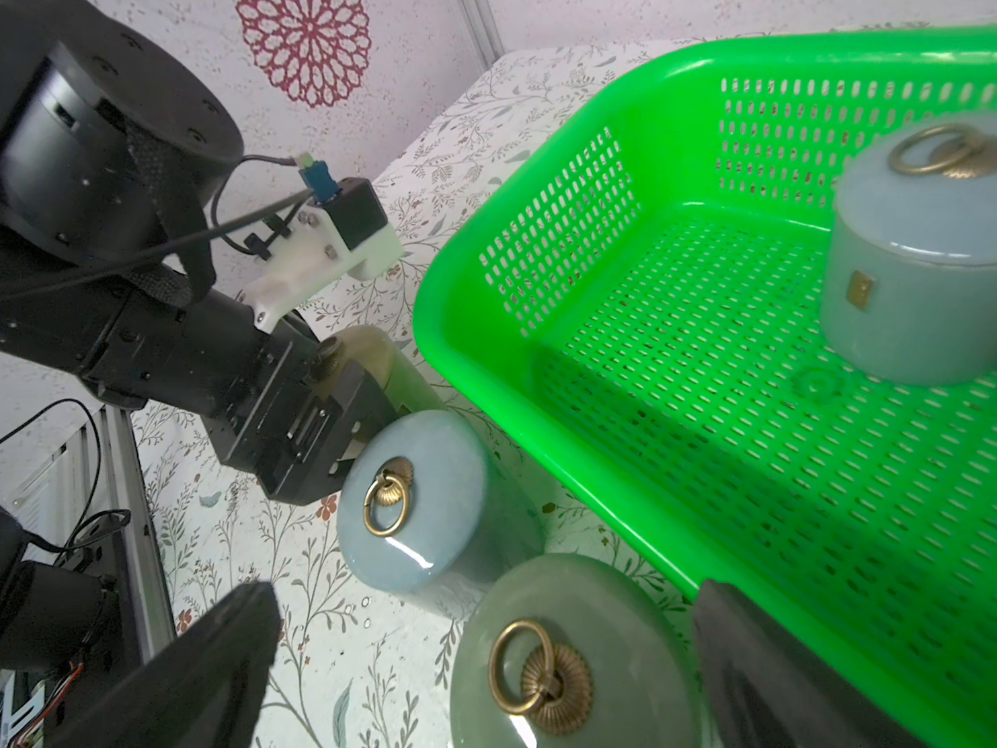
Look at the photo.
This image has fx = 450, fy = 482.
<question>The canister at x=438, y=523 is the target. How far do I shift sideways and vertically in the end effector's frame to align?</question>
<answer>2.1 cm left; 5.8 cm down</answer>
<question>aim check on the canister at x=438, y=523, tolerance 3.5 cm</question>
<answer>nope</answer>
